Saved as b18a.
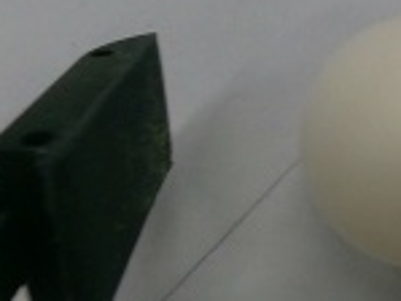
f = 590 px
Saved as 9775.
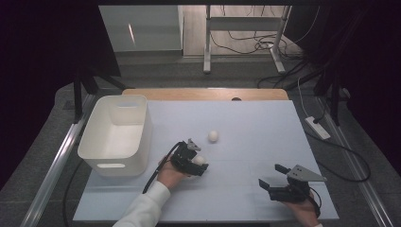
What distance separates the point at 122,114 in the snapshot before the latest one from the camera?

Roughly 8.2 centimeters

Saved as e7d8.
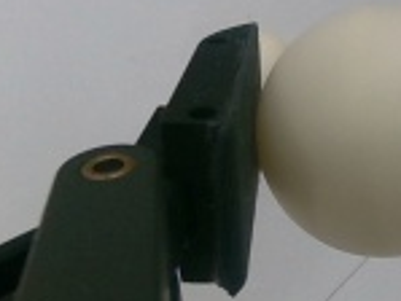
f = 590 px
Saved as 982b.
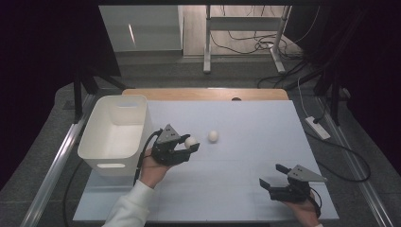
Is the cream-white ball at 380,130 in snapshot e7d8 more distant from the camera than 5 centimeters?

Yes

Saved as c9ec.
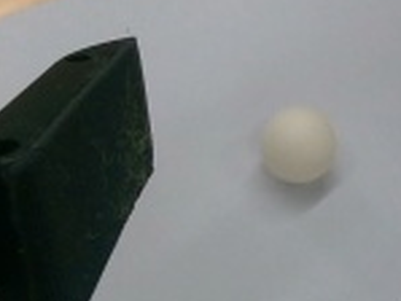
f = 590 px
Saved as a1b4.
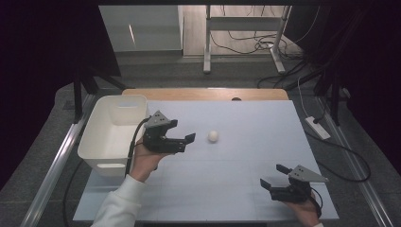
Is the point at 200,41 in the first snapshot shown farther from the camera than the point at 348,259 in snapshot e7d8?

No

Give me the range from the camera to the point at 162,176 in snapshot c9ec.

Roughly 32.1 centimeters

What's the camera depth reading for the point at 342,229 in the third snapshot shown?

Roughly 9.5 centimeters

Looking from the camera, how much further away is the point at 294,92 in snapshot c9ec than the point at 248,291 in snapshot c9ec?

Roughly 8.2 centimeters

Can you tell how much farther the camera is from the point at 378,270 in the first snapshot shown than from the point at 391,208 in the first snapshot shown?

Roughly 2.7 centimeters

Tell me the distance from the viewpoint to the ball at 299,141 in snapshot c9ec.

Roughly 29.0 centimeters

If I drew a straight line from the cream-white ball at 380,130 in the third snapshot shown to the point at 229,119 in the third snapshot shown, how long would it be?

Roughly 2.5 centimeters

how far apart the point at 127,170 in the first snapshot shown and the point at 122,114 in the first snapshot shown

Roughly 0.8 centimeters

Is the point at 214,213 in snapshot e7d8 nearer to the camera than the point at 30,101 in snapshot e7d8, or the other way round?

The point at 214,213 in snapshot e7d8

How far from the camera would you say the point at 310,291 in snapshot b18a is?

Roughly 10.3 centimeters

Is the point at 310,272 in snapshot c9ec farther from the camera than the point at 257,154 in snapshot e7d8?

Yes

